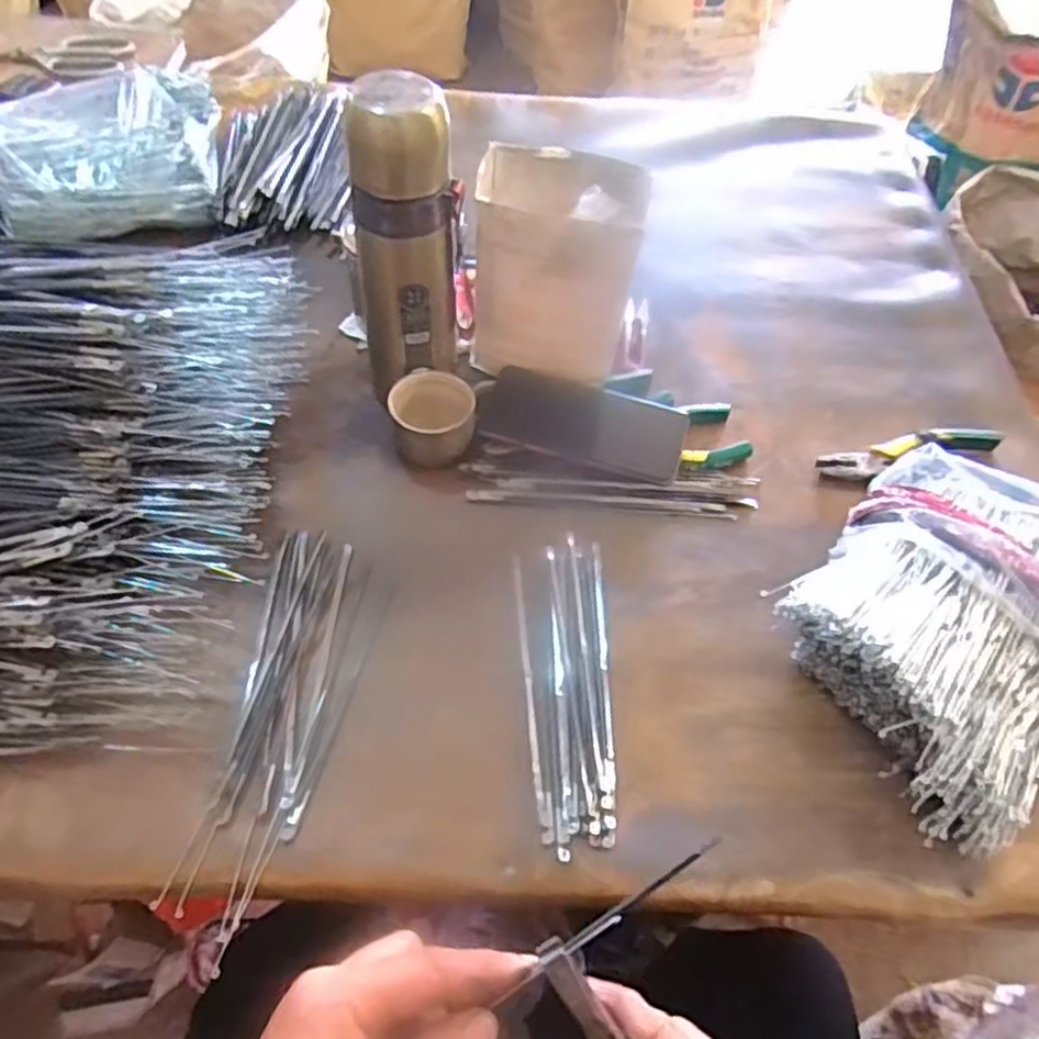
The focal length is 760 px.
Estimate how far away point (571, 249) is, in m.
0.548
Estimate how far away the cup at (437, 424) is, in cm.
56.4
